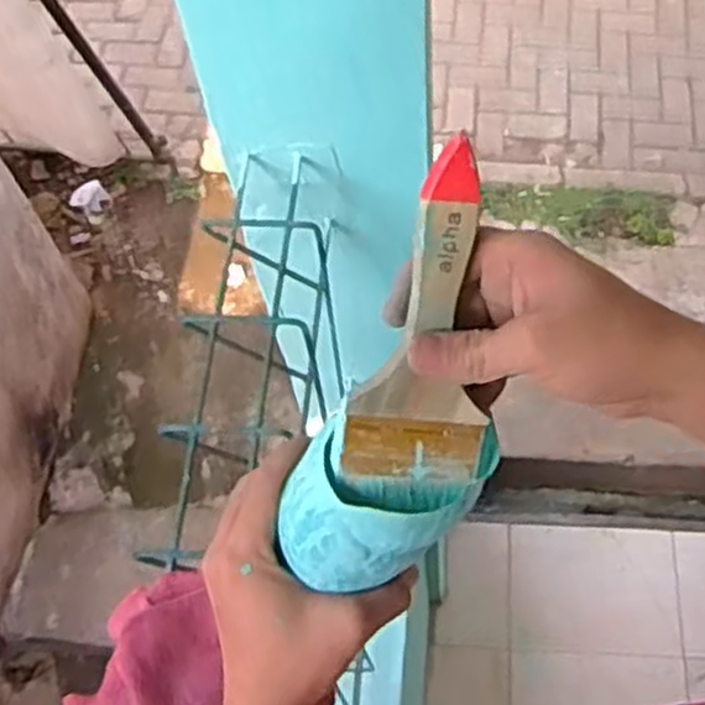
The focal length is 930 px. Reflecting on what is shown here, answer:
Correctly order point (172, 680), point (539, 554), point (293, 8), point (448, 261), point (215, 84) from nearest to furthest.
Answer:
1. point (448, 261)
2. point (172, 680)
3. point (293, 8)
4. point (215, 84)
5. point (539, 554)

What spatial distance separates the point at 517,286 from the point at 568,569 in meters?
2.065

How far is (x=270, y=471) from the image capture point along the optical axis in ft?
1.539

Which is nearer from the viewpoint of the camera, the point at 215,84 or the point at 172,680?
the point at 172,680

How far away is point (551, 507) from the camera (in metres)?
2.526

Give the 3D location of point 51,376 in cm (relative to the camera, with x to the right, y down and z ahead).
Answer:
(-87.0, 7.0, 279.4)

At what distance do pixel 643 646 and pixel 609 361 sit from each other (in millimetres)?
2078

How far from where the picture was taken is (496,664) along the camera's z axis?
2210 mm

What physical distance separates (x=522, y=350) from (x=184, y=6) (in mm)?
500

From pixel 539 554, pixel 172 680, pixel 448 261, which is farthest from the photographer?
pixel 539 554

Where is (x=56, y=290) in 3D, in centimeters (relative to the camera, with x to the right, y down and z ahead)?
(-86.3, -18.4, 281.3)

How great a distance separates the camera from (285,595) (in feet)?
1.497

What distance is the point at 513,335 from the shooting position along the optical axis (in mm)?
367

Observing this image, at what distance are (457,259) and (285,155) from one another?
20.50 inches

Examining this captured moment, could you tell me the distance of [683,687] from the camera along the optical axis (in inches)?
85.11

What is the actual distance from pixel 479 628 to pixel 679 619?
1.628 ft

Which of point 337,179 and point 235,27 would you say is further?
point 337,179

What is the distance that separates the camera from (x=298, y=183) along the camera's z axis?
2.914ft

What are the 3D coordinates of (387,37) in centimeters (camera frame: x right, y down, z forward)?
(3.0, -25.3, 74.2)

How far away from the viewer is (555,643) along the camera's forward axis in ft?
7.330

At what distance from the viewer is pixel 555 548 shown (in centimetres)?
232.3

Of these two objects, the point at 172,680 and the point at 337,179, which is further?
the point at 337,179

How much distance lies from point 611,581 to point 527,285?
2.085 metres
